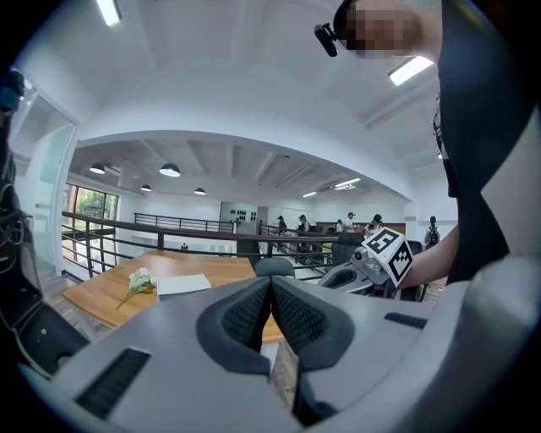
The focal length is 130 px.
Verify: the spot at pixel [262, 186] has smaller depth from the camera than the spot at pixel [281, 99]. Answer yes or no. no
what is distance of the spot at pixel [218, 180] to the camera roughly 535 cm
Can you tell how far the spot at pixel [370, 155] is from the camera? roughly 240 cm
Say which is more distant from the camera: the spot at pixel [344, 156] or the spot at pixel [275, 214]. the spot at pixel [275, 214]
Camera distance of the spot at pixel [325, 212]? roughly 534 cm
If I drew a straight line from the spot at pixel [218, 180] to the spot at pixel [281, 99], how long would it be? roughly 442 cm
